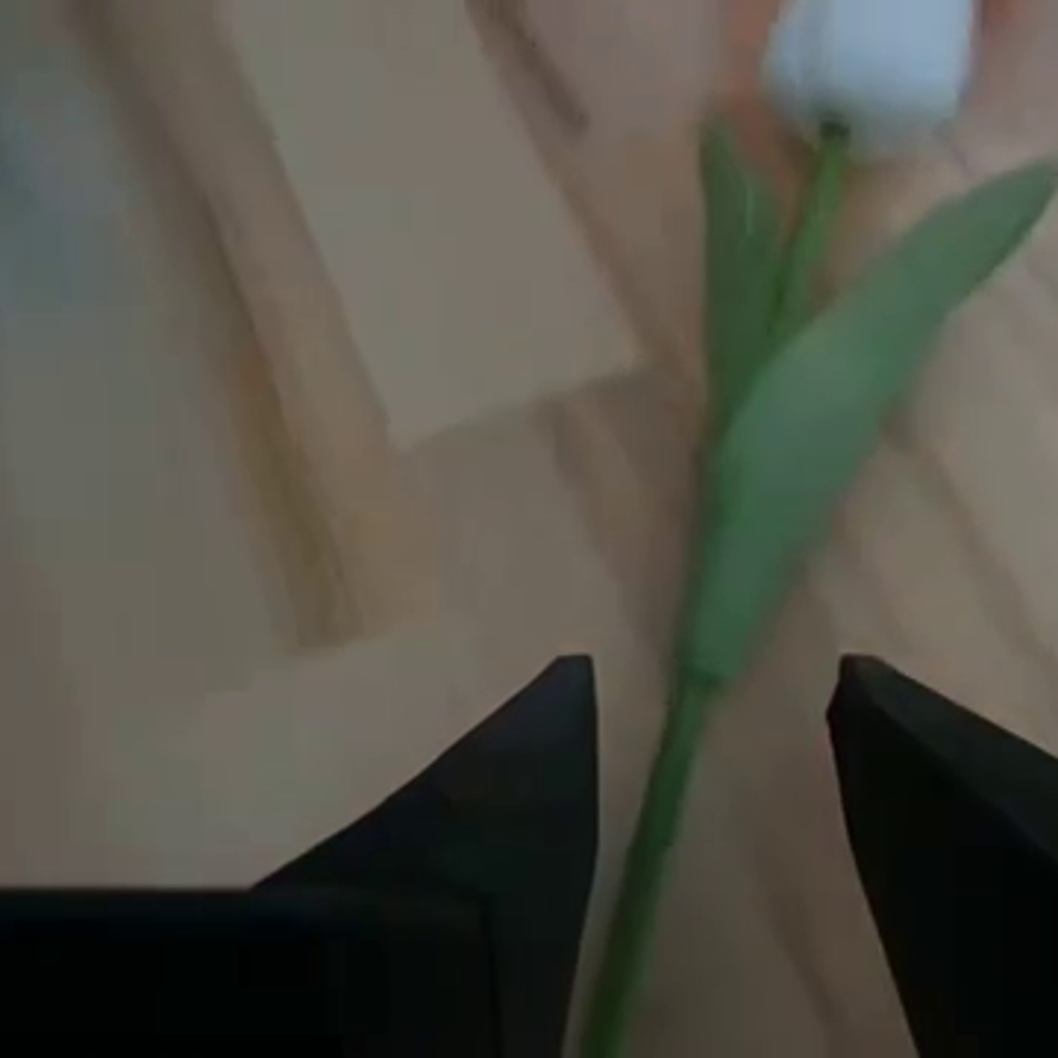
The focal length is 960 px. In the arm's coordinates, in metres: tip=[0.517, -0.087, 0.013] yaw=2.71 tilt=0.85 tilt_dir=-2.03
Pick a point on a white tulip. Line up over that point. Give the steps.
White tulip: at (859, 63)
Spot straight below the gripper: (712, 730)
Gap right in the image ≈ 0.025 m
Gap up in the image ≈ 0.105 m
Image right, in the arm's axes = (cos(yaw), sin(yaw)) = (cos(2.71), sin(2.71)) = (-0.908, 0.418)
Image up, in the arm's axes = (-sin(yaw), cos(yaw)) = (-0.418, -0.908)
Move = gap right · image right + gap up · image up = 0.025 · (-0.908, 0.418) + 0.105 · (-0.418, -0.908) = (-0.067, -0.085) m
Target = tip + move = (0.517, -0.087) + (-0.067, -0.085) = (0.450, -0.172) m
Distance to move = √((-0.067)² + (-0.085)²) = 0.108 m
Lined up before the move (within 0.02 m)? 0.108 ≥ 0.02, so no
